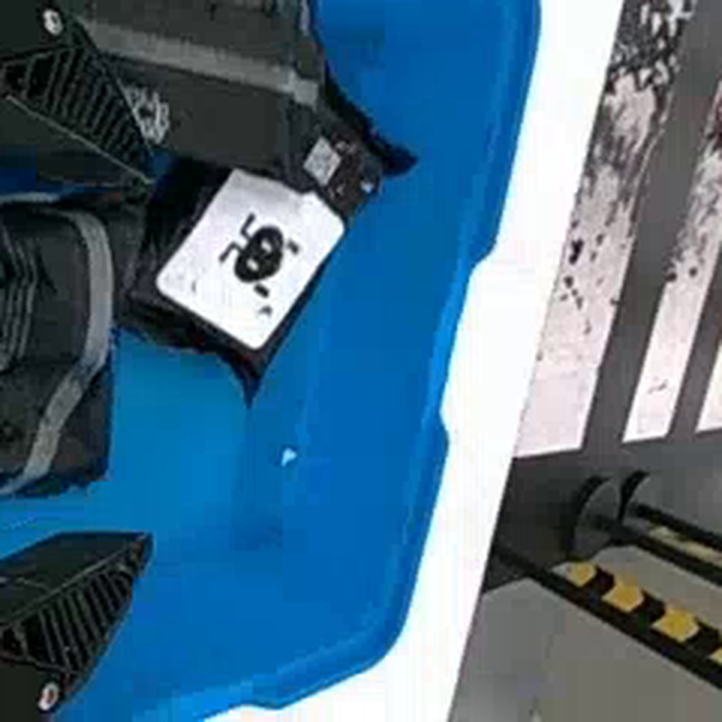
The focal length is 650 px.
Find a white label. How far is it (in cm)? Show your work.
Position in the image: (242, 269)
Opposite edges: (205, 320), (293, 194)
Size in the image = √((293 − 205)² + (320 − 194)²) = 154 px
Physical size ≈ 6.0 cm
Depth = focal length × physical size / size in the image = 650 × 6.0 / 154 = 25.3 cm
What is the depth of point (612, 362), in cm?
220.7
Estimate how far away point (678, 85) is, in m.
2.027
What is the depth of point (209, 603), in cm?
29.8
